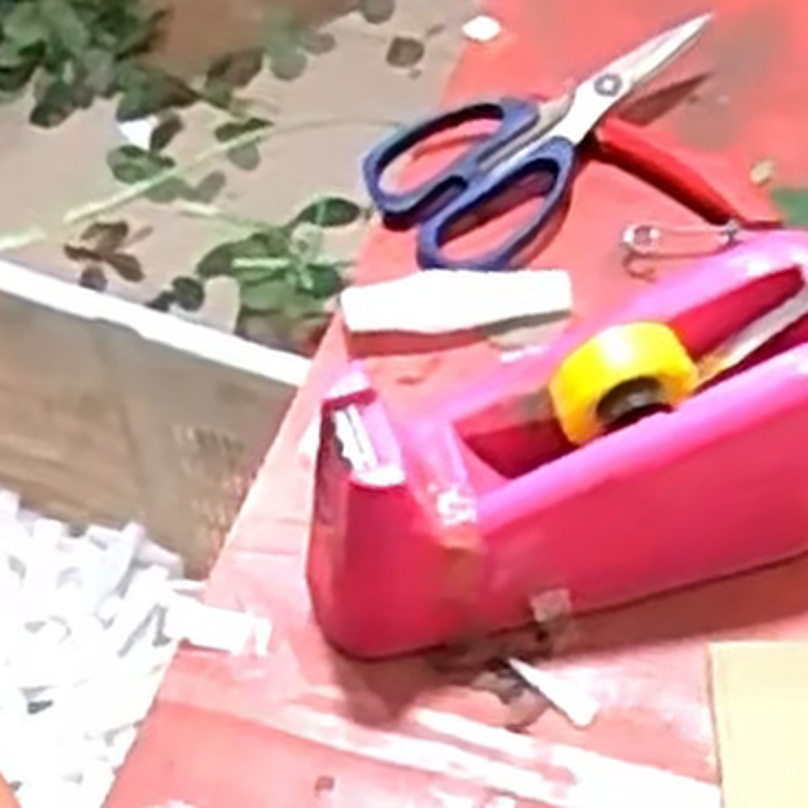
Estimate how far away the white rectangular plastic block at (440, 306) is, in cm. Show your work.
Edge pixels: (337, 315), (573, 295)
True size ≈ 9.7 cm
Size in the image = √((573 - 337)² + (315 - 295)²) = 237 px
Focal length ≈ 1680 px
Depth = focal length × true size / size in the image = 1680 × 9.7 / 237 = 68.8 cm
